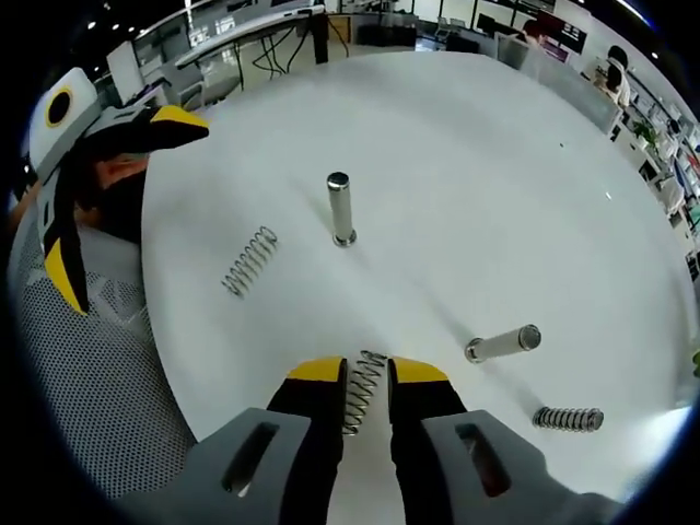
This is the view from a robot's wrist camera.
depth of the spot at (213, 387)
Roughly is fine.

11 centimetres

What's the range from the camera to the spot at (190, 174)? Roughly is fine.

21 centimetres

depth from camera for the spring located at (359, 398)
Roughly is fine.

11 centimetres

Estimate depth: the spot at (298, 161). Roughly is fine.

21 centimetres

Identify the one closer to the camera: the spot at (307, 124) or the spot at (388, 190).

the spot at (388, 190)

